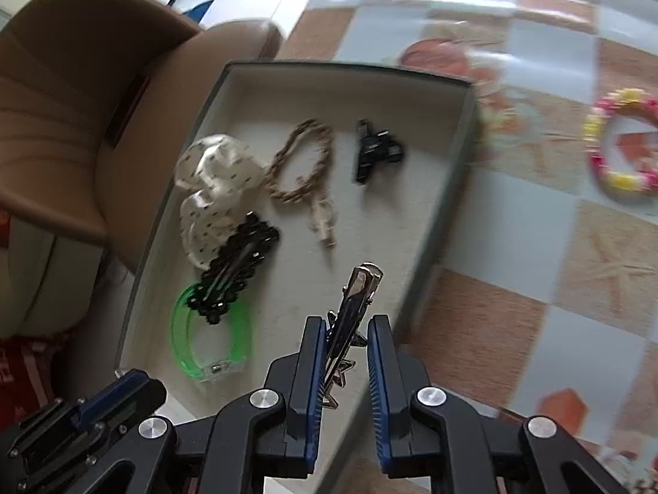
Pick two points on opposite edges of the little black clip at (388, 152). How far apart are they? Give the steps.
True size ≈ 3.0 cm
Edge pixels: (358, 151), (405, 154)
Size in pixels = √((405 - 358)² + (154 - 151)²) = 47 px
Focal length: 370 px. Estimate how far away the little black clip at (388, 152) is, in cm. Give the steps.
Depth = focal length · true size / size in pixels = 370 · 3.0 / 47 = 23.6 cm
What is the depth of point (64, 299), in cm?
106.3
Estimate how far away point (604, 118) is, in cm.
17.3
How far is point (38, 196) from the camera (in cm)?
51.4
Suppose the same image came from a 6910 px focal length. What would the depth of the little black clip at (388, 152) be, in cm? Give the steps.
Depth = focal length · true size / size in pixels = 6910 · 3.0 / 47 = 441.1 cm
